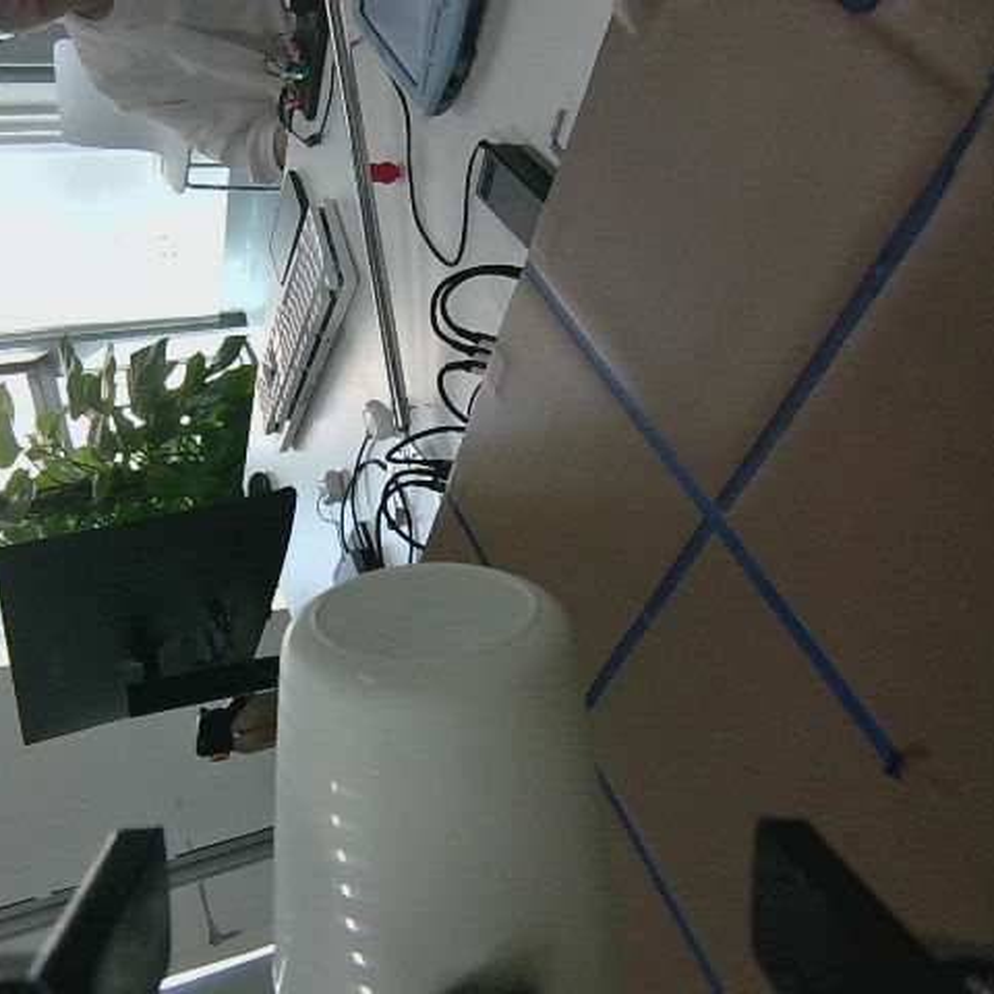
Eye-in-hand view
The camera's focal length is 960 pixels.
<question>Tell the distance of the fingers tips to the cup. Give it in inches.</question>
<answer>1.4 inches</answer>
